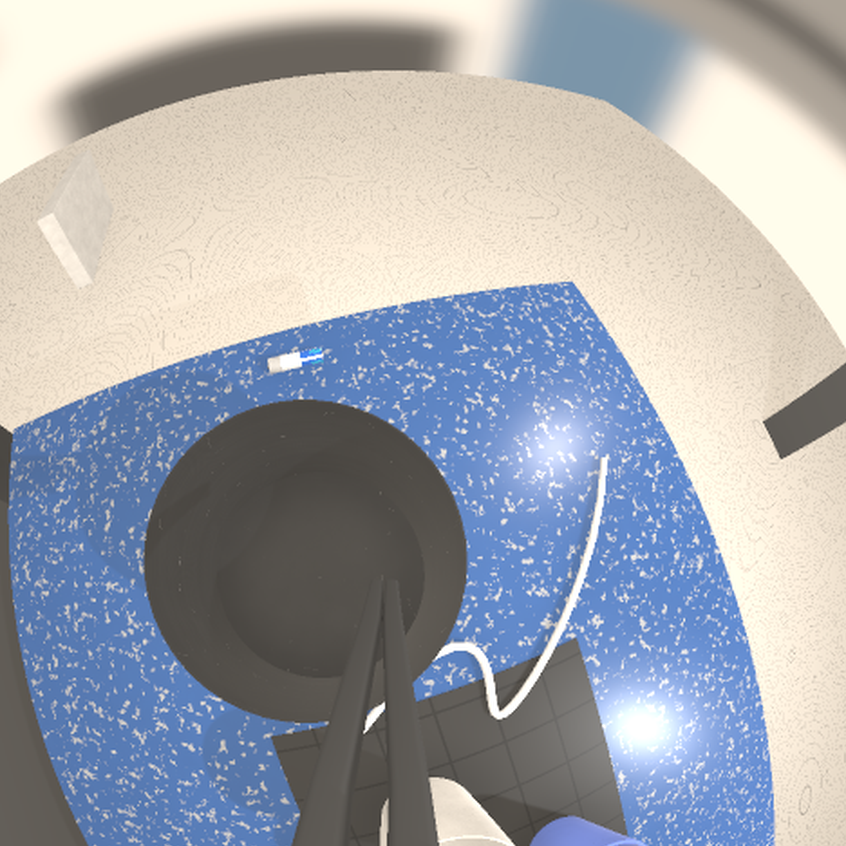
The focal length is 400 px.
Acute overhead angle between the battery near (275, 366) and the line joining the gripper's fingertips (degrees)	18°
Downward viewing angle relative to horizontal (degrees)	62°
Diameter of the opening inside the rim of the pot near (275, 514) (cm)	16.8 cm
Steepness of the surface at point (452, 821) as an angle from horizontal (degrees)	88°
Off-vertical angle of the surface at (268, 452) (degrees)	3°
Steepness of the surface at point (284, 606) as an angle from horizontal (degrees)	0°
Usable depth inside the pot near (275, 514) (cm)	10.2 cm
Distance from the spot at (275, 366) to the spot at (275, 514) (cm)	13.4 cm
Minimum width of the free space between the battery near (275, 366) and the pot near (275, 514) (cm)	10.1 cm
